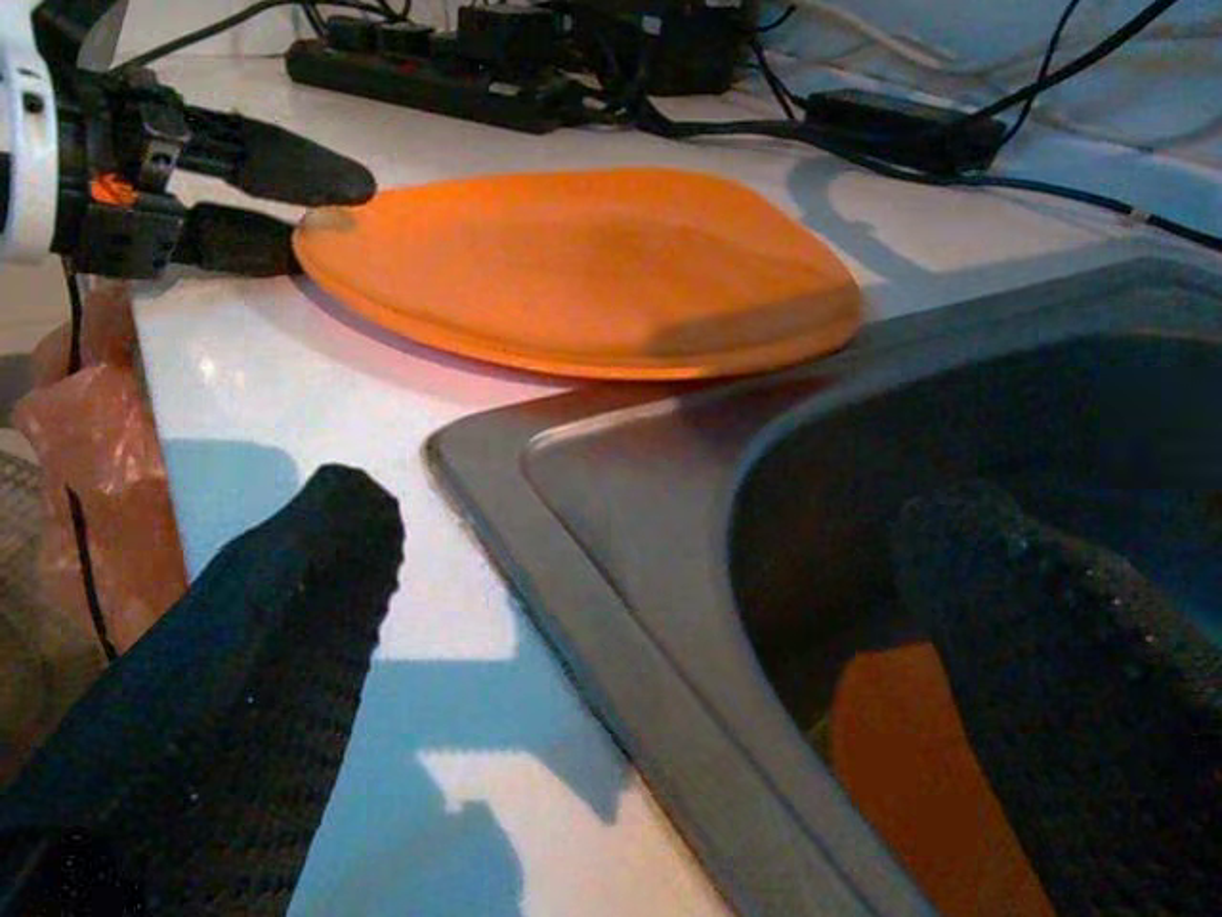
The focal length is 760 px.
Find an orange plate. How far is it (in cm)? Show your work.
Pixel: (621, 272)
Edge pixels: (310, 274), (848, 274)
Apparent span = 848 − 310 = 538 px
Physical span ≈ 22.4 cm
Distance from the camera = focal length × physical span ÷ apparent span = 760 × 22.4 ÷ 538 = 31.6 cm
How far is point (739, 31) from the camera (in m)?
0.67
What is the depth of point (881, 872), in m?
0.14
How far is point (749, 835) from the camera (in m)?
0.14
